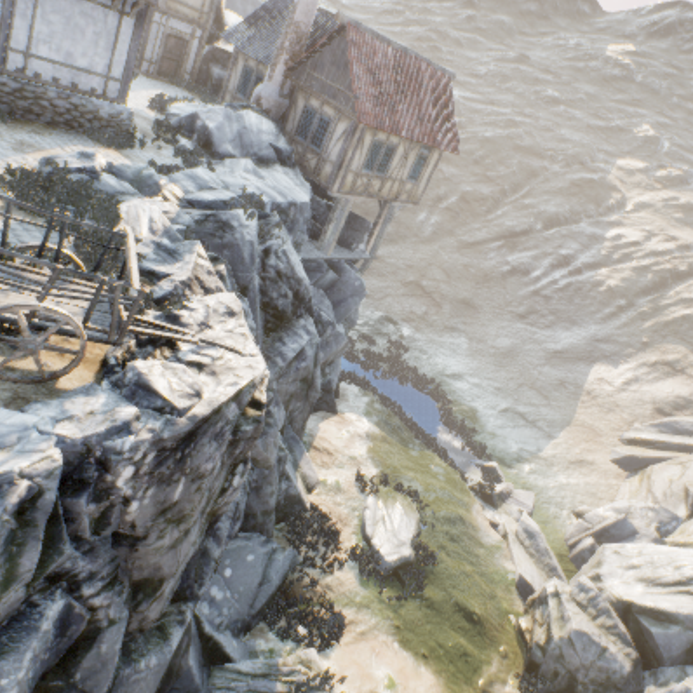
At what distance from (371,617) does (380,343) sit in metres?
20.3

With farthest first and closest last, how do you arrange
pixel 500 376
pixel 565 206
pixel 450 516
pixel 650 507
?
pixel 565 206 → pixel 500 376 → pixel 650 507 → pixel 450 516

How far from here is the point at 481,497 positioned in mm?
25081

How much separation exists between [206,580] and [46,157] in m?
10.1

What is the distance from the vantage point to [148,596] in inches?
345

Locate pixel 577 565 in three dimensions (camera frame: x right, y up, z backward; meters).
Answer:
(9.73, -9.08, -23.01)

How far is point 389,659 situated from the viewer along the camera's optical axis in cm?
1491

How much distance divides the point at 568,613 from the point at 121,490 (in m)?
15.1

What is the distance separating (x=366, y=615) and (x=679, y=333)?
1373 inches

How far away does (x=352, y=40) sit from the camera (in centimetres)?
2026

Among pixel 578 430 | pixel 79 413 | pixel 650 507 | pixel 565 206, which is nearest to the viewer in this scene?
pixel 79 413

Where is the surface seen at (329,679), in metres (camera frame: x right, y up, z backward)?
(-0.29, -7.61, -13.47)

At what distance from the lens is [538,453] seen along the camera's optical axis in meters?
29.5

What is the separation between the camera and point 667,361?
123ft

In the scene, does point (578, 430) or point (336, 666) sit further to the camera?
point (578, 430)

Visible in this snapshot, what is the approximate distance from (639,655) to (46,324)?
19.6m

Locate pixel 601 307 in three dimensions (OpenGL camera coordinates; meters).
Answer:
(20.01, 3.14, -41.48)

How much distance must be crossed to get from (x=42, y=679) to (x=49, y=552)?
191 cm

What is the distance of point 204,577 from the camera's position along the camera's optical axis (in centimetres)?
1123

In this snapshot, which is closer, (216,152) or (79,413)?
(79,413)

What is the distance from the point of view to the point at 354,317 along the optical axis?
27.3 m

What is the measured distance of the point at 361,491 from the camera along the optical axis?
20311mm

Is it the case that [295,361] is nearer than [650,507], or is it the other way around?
[295,361]
